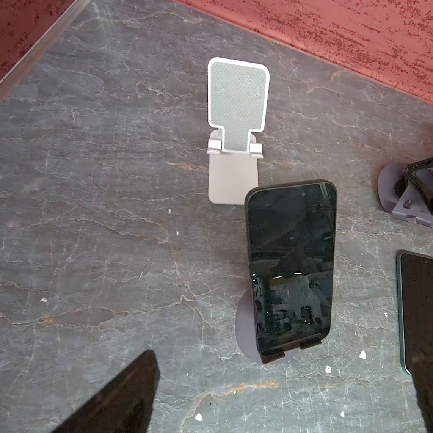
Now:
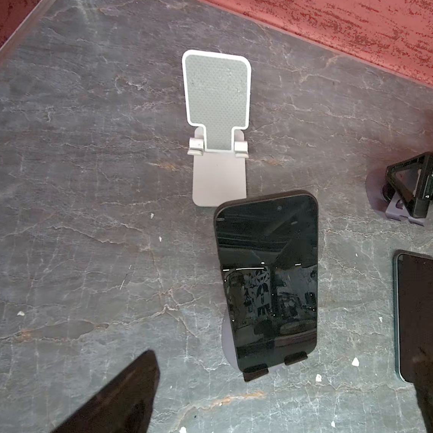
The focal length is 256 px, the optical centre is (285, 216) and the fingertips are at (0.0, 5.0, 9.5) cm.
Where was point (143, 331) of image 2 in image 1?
[160, 320]
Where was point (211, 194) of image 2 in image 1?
[225, 192]
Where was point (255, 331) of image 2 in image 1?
[267, 323]
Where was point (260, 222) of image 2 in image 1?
[280, 212]
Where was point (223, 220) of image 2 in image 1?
[254, 204]
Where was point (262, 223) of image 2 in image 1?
[282, 213]
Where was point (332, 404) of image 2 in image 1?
[341, 395]
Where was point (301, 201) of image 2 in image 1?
[322, 189]
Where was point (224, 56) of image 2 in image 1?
[246, 64]
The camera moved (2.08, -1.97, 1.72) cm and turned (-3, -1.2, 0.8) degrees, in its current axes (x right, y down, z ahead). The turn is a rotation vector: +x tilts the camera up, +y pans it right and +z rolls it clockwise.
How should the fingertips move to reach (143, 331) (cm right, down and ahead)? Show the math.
Match in image 1: (160, 320)
Lens distortion: small
Without the rotation = (160, 320) rotated by (3, 1.2, -0.8) degrees = (170, 305)
Disparity in x = 170 - 143 = 27 px
Pixels from centre = 170 - 285 = -115 px
Depth = (focal length × move right - pixels from centre × move ahead) / disparity = (256 × 2.08 - (-115) × 1.72) / 27 = (532.48 - (-197.8)) / 27 = 730.28 / 27 = 27.0 cm
Right of the camera ≈ -15.0 cm
Down from the camera ≈ 11.5 cm
From the fingertips = (right, down, depth) - fingertips = (-15.0, 11.5, 27.0) - (0.0, 5.0, 9.5) = (-15.0, 6.5, 17.5) cm
Between the fingers? no
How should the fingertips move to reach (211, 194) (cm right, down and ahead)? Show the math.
Match in image 1: (225, 192)
Lens distortion: small
Without the rotation = (225, 192) rotated by (3, 1.2, -0.8) degrees = (230, 179)
Disparity in x = 230 - 211 = 19 px
Pixels from centre = 230 - 285 = -55 px
Depth = (focal length × move right - pixels from centre × move ahead) / disparity = (256 × 2.08 - (-55) × 1.72) / 19 = (532.48 - (-94.6)) / 19 = 627.08 / 19 = 33.0 cm
Right of the camera ≈ -9.6 cm
Down from the camera ≈ -2.6 cm
From the fingertips = (right, down, depth) - fingertips = (-9.6, -2.6, 33.0) - (0.0, 5.0, 9.5) = (-9.6, -7.6, 23.5) cm
Between the fingers? no
